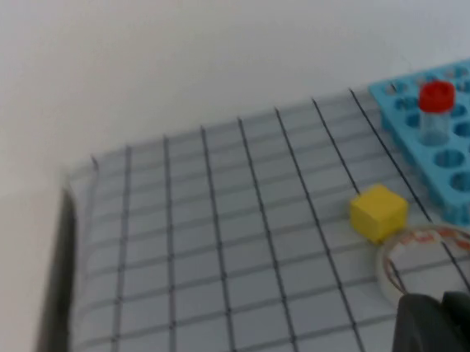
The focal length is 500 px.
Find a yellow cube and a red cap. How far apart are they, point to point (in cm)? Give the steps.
Yellow cube: at (378, 210), depth ≈ 44.8 cm
Red cap: at (436, 94), depth ≈ 44.6 cm
Difference across the image ≈ 11.5 cm
Depth difference = 44.8 − 44.6 = 0.2 cm
Straight-line distance = √(difference across the image² + depth difference²) = √(11.5² + 0.2²) = 11.5 cm
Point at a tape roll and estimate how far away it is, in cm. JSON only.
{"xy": [427, 234], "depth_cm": 45.2}
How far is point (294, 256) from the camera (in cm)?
47.5
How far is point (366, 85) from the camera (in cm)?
64.6
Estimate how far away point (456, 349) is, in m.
0.086
